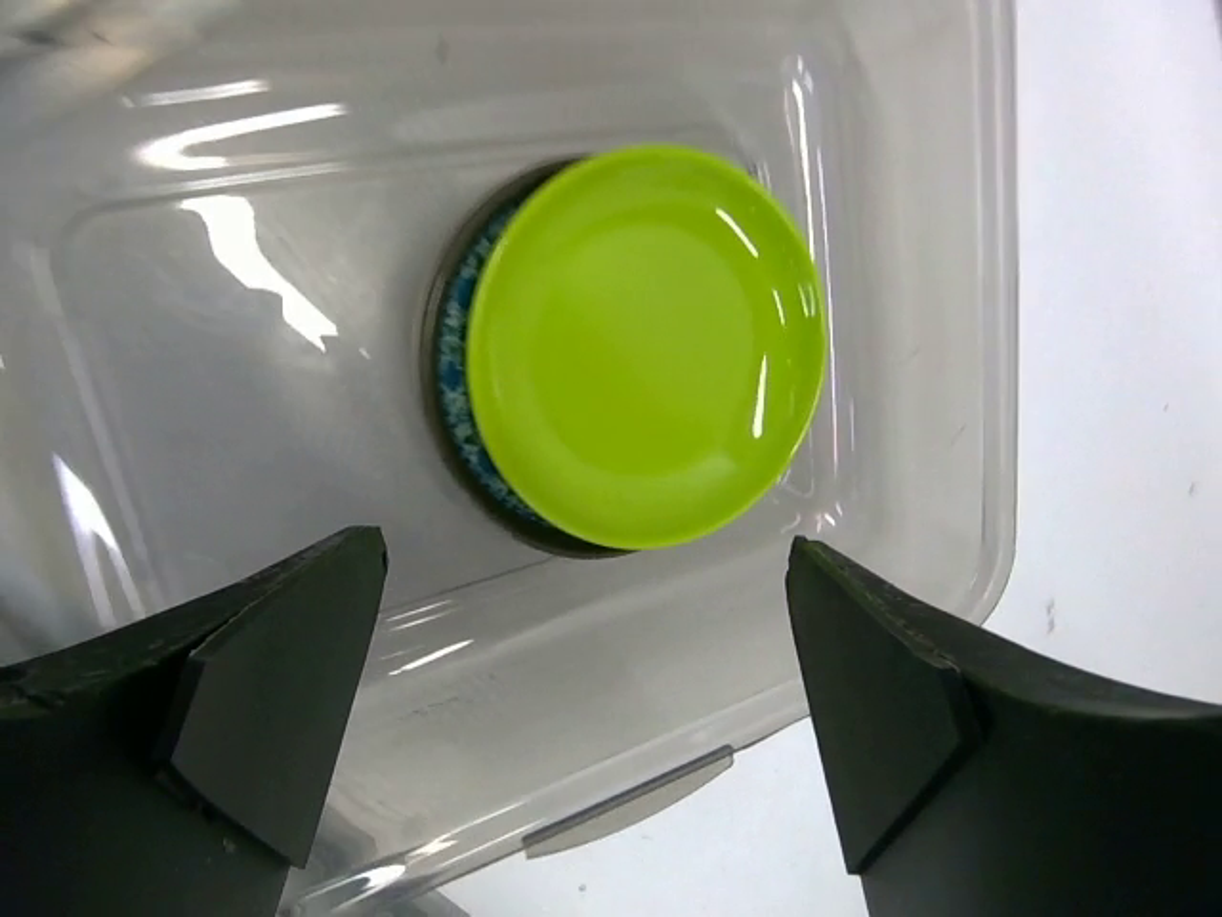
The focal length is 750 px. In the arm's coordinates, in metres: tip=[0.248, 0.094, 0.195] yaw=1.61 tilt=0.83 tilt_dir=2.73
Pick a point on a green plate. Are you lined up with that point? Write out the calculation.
Green plate: at (646, 342)
Spot straight below the gripper: (408, 442)
Error right in the picture ≈ 0.079 m
Error up in the picture ≈ 0.041 m
Picture right, in the arm's axes = (cos(yaw), sin(yaw)) = (cos(1.61), sin(1.61)) = (-0.039, 0.999)
Picture up, in the arm's axes = (-sin(yaw), cos(yaw)) = (-0.999, -0.039)
Move = error right × picture right + error up × picture up = 0.079 × (-0.039, 0.999) + 0.041 × (-0.999, -0.039) = (-0.044, 0.077) m
Target = tip + move = (0.248, 0.094) + (-0.044, 0.077) = (0.204, 0.171) m
Distance to move = √((-0.044)² + 0.077²) = 0.089 m
Lined up (within 0.02 m)? 0.089 ≥ 0.02, so no
